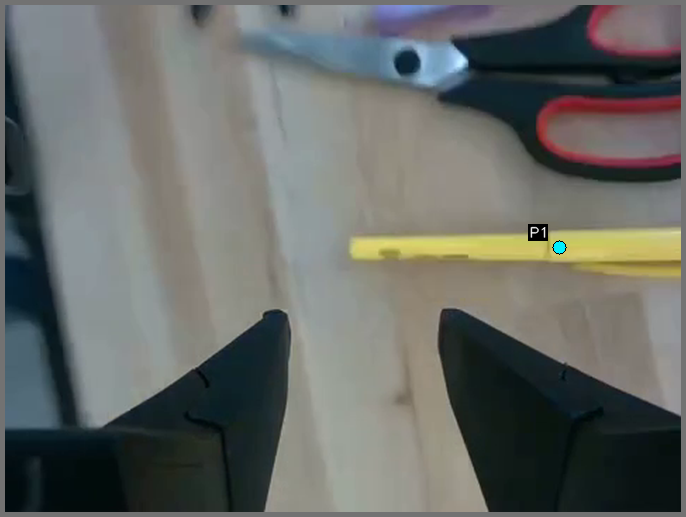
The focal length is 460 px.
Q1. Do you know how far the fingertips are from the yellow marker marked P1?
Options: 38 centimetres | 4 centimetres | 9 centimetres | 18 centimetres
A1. 9 centimetres

